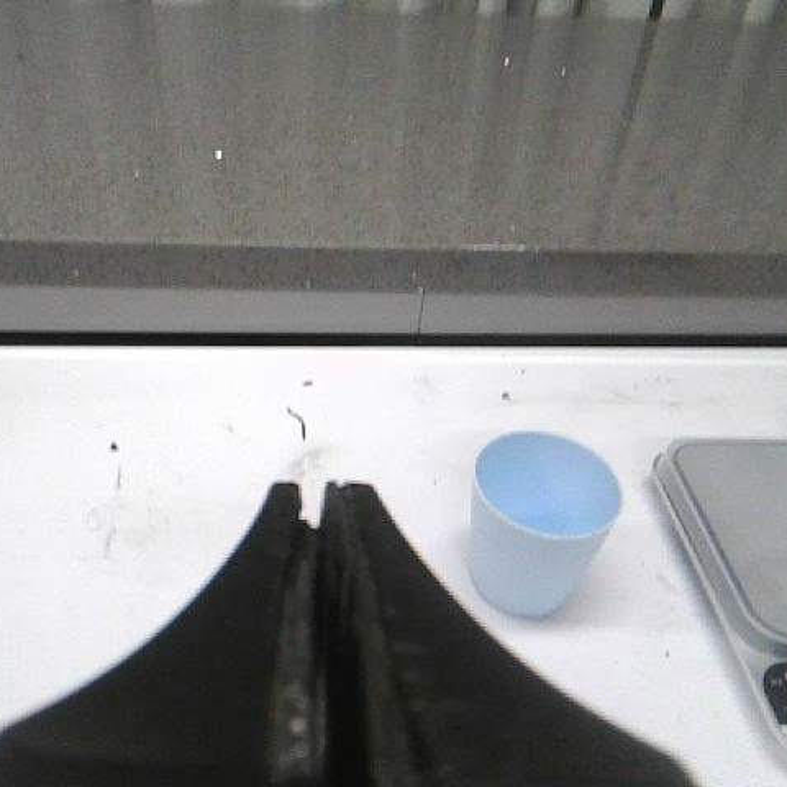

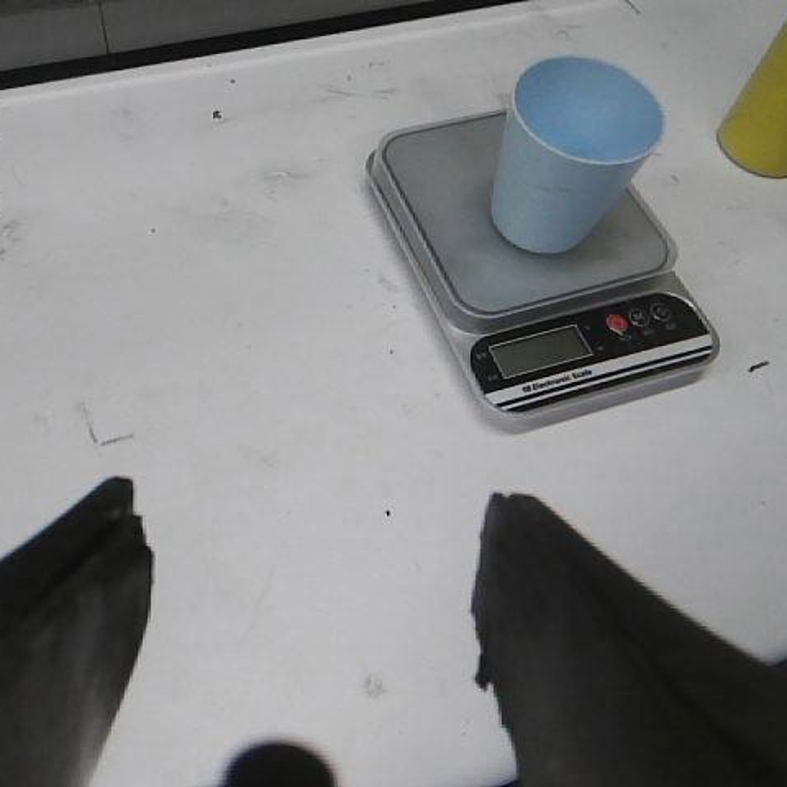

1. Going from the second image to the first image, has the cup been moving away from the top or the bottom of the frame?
The top
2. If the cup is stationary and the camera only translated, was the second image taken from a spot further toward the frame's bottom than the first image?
Yes
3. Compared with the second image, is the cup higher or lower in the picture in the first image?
Lower
